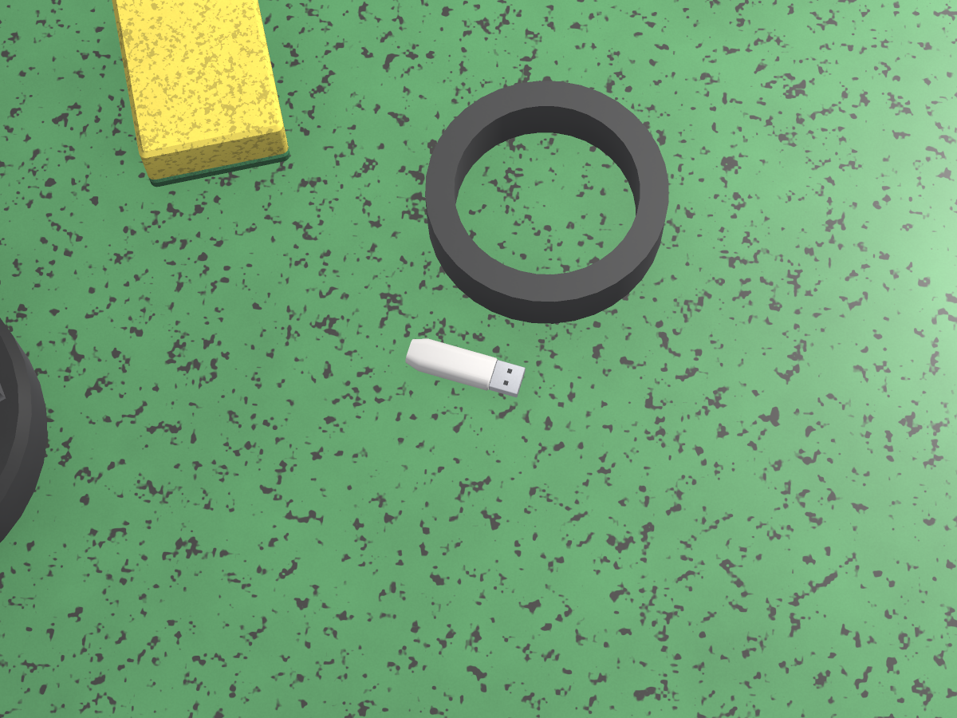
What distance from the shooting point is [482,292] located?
752 millimetres

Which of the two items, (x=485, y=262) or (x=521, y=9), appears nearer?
(x=485, y=262)

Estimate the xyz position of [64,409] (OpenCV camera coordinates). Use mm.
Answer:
(-167, 21, 752)

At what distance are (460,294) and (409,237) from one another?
0.034 m

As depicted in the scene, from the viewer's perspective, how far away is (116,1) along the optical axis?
2.570ft

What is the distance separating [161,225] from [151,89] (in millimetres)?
57

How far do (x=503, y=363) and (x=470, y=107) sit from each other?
109mm

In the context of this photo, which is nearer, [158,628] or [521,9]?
[158,628]

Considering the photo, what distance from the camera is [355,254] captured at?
0.775 meters

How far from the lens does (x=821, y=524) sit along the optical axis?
73.3 centimetres

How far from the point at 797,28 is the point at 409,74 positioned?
6.70 inches

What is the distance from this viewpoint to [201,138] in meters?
0.760

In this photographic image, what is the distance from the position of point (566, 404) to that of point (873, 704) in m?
0.167

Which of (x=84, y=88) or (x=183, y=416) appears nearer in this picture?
(x=183, y=416)

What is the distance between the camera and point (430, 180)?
29.92 inches

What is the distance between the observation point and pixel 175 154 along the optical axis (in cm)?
76.2

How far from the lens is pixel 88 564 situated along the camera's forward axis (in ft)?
2.394

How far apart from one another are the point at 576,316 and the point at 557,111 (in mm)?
88

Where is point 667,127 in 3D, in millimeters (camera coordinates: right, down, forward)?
(81, -99, 794)

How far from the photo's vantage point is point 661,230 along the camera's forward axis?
2.467 ft

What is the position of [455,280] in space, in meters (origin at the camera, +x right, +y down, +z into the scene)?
(-0.009, -0.032, 0.764)
